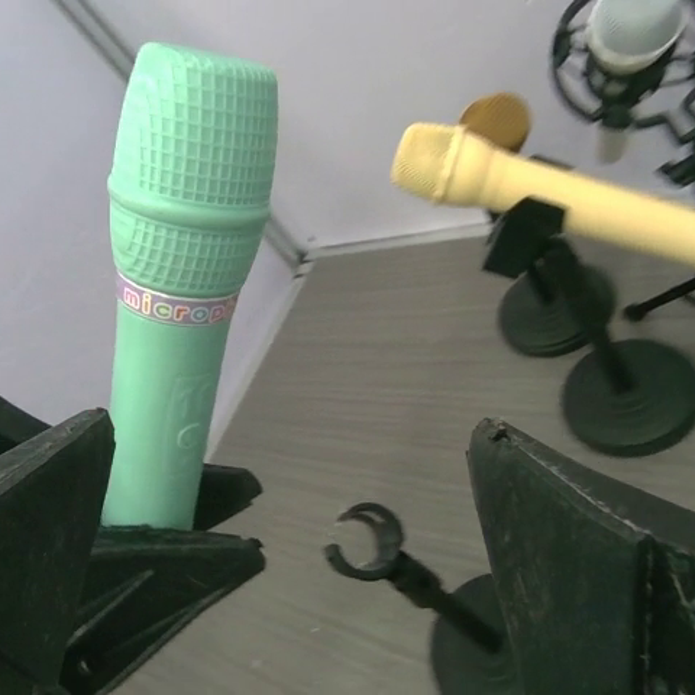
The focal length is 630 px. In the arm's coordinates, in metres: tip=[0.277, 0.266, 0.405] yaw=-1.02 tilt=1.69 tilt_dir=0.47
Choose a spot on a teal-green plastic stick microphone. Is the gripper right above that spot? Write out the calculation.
Teal-green plastic stick microphone: pixel (191, 180)
Where the gripper would land: below the picture
Gap right in the picture ~ 0.005 m
Gap up in the picture ~ 0.045 m
Picture right, in the arm's axes = (cos(yaw), sin(yaw)) = (cos(-1.02), sin(-1.02)) = (0.523, -0.852)
Picture up, in the arm's axes = (-sin(yaw), cos(yaw)) = (0.852, 0.523)
Move = gap right * picture right + gap up * picture up = 0.005 * (0.523, -0.852) + 0.045 * (0.852, 0.523) = (0.041, 0.019) m
Target = tip + move = (0.277, 0.266) + (0.041, 0.019) = (0.318, 0.285) m
Distance to move = sqrt(0.041**2 + 0.019**2) = 0.045 m
Lined up (within 0.02 m)? 0.045 >= 0.02, so no
